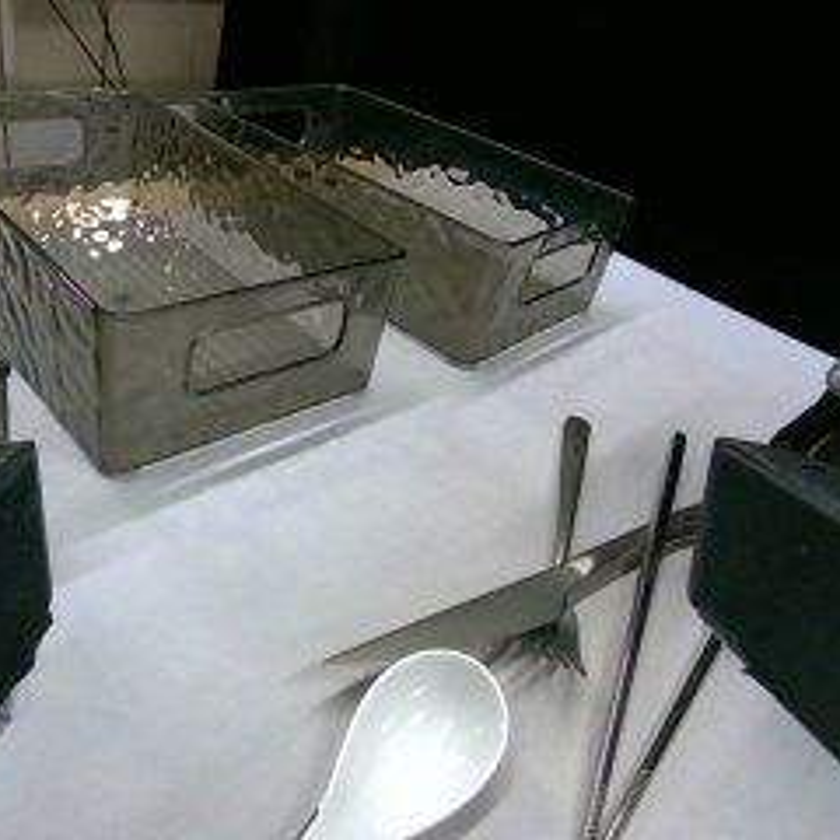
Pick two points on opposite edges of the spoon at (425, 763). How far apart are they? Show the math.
True size ≈ 4.4 cm
Opposite edges: (346, 729), (481, 788)
Size in the image = √((481 - 346)² + (788 - 729)²) = 147 px
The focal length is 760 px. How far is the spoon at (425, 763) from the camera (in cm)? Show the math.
Distance from the camera = focal length × true size / size in the image = 760 × 4.4 / 147 = 22.7 cm
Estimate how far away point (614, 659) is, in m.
0.278
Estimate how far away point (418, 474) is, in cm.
34.6
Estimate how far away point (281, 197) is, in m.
0.411
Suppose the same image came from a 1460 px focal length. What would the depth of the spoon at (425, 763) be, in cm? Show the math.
Distance from the camera = focal length × true size / size in the image = 1460 × 4.4 / 147 = 43.7 cm
